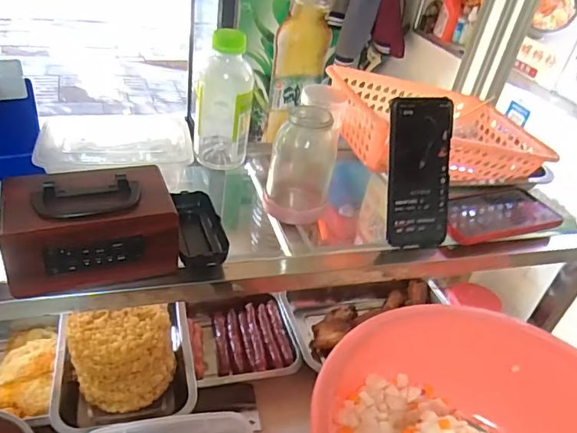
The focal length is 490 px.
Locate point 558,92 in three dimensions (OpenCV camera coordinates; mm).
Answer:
(743, -343, 1412)

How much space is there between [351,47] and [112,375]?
1.61 metres

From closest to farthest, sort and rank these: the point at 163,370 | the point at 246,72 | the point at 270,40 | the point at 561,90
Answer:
the point at 246,72, the point at 163,370, the point at 561,90, the point at 270,40

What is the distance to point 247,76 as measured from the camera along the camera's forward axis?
603 mm

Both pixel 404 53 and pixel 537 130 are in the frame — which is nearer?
pixel 537 130

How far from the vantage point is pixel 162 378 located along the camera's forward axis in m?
0.67

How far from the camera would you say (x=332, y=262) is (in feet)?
2.46

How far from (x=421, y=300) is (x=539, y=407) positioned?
309mm

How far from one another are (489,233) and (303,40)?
149.0cm

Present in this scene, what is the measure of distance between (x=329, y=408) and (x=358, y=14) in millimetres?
1605

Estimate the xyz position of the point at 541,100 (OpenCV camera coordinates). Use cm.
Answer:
(72.4, -33.3, 146.3)

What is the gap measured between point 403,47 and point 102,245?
1709mm

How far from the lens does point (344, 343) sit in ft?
1.98

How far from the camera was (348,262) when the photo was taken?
2.482 ft

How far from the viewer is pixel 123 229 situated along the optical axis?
0.43 meters

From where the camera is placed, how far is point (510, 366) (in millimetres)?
712

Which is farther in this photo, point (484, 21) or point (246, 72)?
point (484, 21)

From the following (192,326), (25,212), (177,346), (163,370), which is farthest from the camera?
(192,326)

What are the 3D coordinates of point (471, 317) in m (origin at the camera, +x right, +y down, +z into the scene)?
(0.260, 0.143, 0.718)

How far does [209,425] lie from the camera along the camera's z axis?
62.9cm

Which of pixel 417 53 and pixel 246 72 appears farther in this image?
pixel 417 53

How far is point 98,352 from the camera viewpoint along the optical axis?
596mm

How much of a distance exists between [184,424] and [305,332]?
0.32 m
